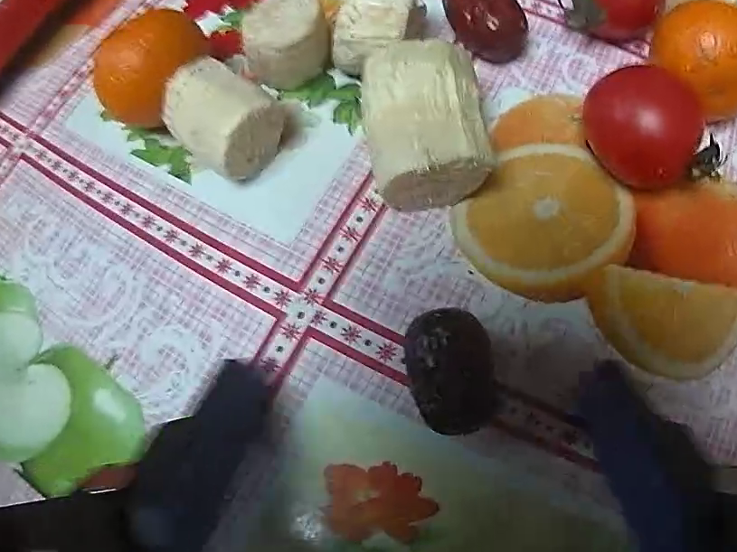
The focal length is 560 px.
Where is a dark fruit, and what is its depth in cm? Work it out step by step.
Location: (447, 347)
Edges: (440, 309), (461, 434)
Apparent span = √((461 − 440)² + (434 − 309)²) = 127 px
True span ≈ 2.7 cm
Distance from the camera = focal length × true span ÷ apparent span = 560 × 2.7 ÷ 127 = 11.9 cm
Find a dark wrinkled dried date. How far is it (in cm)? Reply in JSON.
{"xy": [487, 21], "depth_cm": 15.0}
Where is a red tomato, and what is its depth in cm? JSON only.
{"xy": [643, 123], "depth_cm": 12.6}
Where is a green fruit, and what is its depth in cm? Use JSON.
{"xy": [100, 433], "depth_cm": 11.4}
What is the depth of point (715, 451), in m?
0.111
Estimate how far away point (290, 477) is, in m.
0.112
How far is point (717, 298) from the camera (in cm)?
12.8
